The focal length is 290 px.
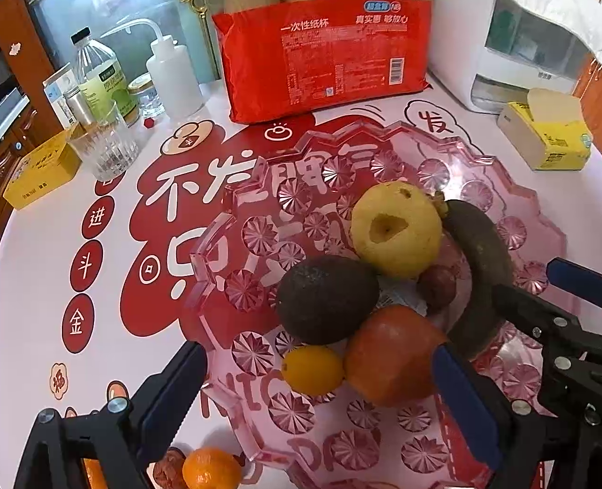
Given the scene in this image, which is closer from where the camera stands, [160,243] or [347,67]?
[160,243]

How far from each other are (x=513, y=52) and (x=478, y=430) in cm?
42.2

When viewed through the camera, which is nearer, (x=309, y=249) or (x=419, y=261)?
(x=419, y=261)

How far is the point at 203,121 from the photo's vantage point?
369 mm

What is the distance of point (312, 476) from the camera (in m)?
0.108

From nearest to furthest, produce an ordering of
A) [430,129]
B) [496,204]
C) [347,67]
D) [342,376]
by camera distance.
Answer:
[342,376]
[496,204]
[347,67]
[430,129]

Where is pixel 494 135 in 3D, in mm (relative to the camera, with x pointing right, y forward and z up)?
(272, 326, 162)

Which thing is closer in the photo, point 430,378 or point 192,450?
point 430,378

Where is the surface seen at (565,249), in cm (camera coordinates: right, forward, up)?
(20.5, 15.6, 0.1)

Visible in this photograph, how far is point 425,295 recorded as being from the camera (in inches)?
8.09

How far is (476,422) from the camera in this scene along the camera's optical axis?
6.4cm

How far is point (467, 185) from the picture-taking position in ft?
0.722

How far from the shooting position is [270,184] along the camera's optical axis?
21.6 cm

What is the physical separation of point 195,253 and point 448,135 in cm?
33.1

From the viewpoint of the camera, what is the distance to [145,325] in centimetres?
22.6

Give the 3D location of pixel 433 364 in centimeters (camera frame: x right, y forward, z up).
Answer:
(5.4, 10.2, -4.8)

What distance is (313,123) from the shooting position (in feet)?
1.125

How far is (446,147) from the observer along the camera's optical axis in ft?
0.721

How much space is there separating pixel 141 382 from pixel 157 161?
26.6 centimetres

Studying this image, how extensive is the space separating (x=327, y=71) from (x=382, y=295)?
0.871 feet

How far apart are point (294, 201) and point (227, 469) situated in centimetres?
20.1

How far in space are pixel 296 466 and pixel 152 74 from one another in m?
0.447

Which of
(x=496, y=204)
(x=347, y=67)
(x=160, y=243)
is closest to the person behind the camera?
(x=496, y=204)
